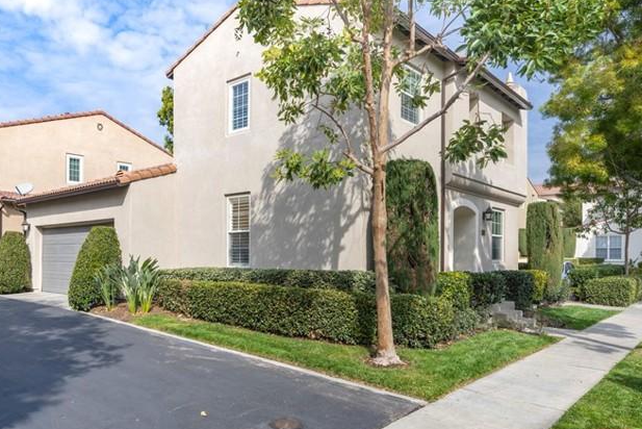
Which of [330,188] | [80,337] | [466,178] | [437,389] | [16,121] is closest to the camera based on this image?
[437,389]

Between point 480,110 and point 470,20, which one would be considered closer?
point 470,20

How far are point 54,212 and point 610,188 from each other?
16718mm

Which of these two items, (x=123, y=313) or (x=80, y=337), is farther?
(x=123, y=313)

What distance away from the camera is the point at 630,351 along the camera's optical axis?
956cm

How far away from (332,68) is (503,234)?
968 cm

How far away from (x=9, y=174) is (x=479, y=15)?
19040mm

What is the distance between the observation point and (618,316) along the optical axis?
49.5ft

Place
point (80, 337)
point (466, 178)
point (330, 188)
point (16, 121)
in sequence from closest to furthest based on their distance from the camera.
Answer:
point (80, 337), point (330, 188), point (466, 178), point (16, 121)

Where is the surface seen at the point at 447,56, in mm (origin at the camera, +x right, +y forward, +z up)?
(2835, 12000, 3639)

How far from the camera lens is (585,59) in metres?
9.50

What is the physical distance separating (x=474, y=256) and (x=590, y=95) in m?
5.87

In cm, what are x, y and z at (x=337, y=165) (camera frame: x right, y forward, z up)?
(22, 806, 80)

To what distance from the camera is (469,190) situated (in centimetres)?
1309

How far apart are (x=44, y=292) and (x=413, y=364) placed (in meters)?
14.7

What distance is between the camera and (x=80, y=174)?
20434 mm

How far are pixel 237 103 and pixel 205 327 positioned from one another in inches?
231

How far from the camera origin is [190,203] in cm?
1283

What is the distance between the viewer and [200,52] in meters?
13.2

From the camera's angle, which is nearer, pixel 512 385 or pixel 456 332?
pixel 512 385

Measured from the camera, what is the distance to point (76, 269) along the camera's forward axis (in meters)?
12.3

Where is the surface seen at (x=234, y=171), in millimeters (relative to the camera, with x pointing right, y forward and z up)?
(-2258, 11917, 1087)

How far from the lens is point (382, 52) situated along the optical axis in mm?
8174
